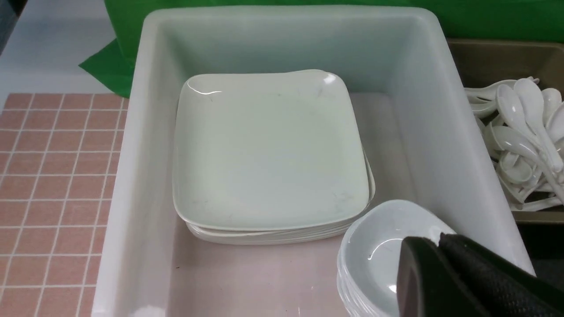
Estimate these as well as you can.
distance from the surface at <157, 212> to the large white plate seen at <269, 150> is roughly 164 mm
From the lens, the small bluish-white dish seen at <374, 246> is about 449 mm away.
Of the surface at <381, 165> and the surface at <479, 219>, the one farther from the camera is the surface at <381, 165>.
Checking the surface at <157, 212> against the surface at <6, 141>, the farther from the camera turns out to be the surface at <6, 141>.
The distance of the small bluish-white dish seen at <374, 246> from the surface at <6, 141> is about 567 mm.
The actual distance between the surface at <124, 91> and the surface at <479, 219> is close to 567 mm.
